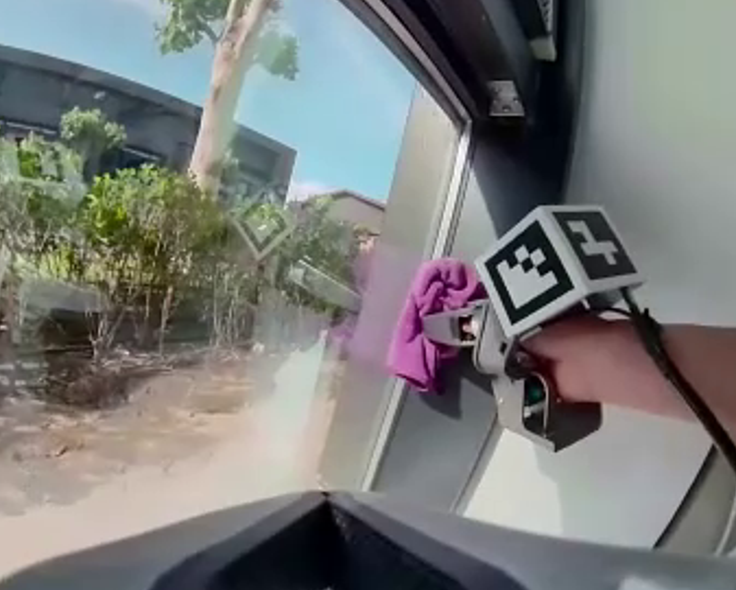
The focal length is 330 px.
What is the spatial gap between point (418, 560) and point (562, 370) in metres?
0.212

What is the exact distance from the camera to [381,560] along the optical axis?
71 millimetres

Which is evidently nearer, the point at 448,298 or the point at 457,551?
the point at 457,551

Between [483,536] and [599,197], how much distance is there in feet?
1.437

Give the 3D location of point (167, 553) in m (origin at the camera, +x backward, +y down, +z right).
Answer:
(-0.052, 0.058, -0.044)

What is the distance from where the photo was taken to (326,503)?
9.1 centimetres

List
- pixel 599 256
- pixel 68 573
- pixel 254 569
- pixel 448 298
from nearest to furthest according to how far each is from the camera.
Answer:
pixel 68 573 → pixel 254 569 → pixel 599 256 → pixel 448 298

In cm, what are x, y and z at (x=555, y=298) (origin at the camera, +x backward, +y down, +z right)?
(-19.9, 0.0, 11.9)

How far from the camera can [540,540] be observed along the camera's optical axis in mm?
64

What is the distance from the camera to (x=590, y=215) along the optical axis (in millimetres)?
216

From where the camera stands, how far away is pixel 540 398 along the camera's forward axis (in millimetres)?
242

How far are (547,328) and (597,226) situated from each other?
8.0 cm

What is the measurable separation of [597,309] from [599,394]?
6.0 cm

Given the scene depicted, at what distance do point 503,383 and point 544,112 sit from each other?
355 millimetres

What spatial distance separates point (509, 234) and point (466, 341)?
4.32 inches

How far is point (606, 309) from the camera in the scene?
0.700 ft

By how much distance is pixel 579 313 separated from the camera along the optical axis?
0.224 m

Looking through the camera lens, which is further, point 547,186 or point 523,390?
point 547,186

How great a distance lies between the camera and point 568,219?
20.8 centimetres

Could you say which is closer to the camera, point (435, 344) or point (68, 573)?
point (68, 573)

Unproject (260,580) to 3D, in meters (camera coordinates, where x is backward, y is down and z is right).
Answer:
(-0.061, 0.070, -0.024)

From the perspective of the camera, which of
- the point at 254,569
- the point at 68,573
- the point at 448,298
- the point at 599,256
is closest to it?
the point at 68,573

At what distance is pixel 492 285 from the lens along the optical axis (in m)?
0.241
